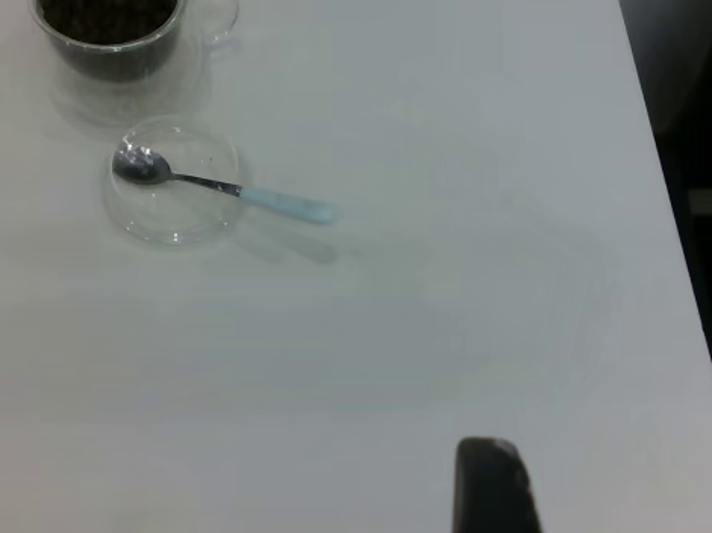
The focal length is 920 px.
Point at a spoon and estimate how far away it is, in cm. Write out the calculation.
Pixel: (138, 165)
Endpoints: (114, 159), (336, 214)
Size in the image = √((336 - 114)² + (214 - 159)²) = 229 px
True size ≈ 13.6 cm
Depth = focal length · true size / size in the image = 920 · 13.6 / 229 = 54.6 cm
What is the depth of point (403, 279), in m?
0.53
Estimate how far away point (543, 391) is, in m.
0.50
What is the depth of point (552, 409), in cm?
49.3
